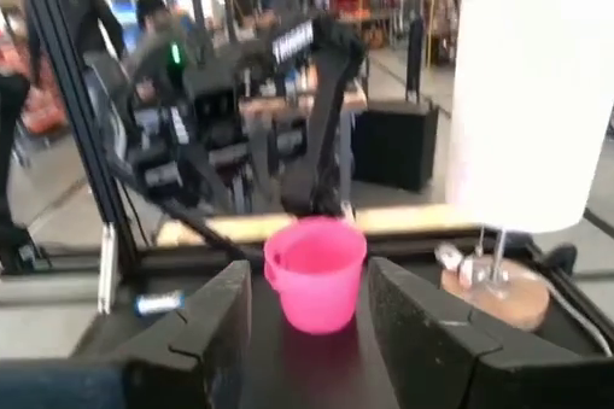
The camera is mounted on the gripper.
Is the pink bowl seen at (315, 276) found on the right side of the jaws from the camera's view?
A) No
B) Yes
B

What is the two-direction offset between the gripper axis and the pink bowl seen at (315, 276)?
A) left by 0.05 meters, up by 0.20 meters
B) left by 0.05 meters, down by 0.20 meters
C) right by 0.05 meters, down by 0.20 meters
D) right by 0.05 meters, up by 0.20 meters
C

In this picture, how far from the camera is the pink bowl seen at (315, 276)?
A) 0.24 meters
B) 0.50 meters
B

